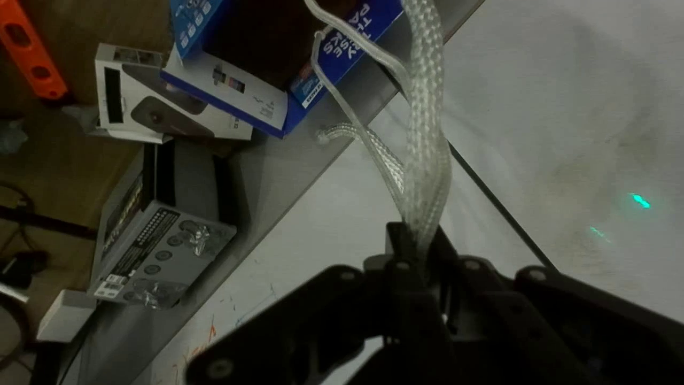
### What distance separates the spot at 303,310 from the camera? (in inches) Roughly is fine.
4in.

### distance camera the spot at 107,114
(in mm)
590mm.

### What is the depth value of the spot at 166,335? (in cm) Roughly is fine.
74cm.

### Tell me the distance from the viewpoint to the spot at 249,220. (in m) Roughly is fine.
0.67m.

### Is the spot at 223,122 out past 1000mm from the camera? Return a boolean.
False

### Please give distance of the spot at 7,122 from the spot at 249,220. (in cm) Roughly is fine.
39cm.

